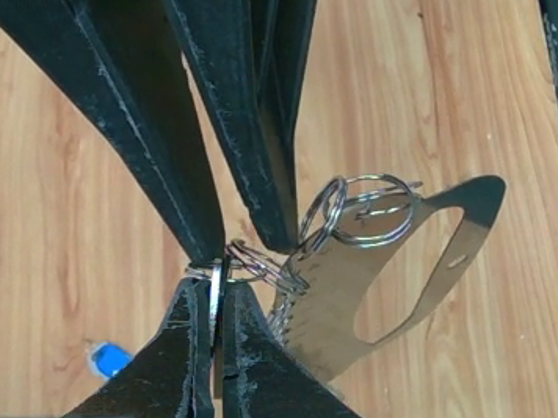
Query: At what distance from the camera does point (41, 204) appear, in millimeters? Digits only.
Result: 551
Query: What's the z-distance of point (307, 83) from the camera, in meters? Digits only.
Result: 0.473
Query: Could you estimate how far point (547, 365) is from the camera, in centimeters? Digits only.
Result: 37.8
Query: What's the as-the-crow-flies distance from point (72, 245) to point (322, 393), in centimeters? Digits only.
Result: 47.1
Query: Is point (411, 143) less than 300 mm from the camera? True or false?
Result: false
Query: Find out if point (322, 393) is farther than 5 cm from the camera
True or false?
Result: true
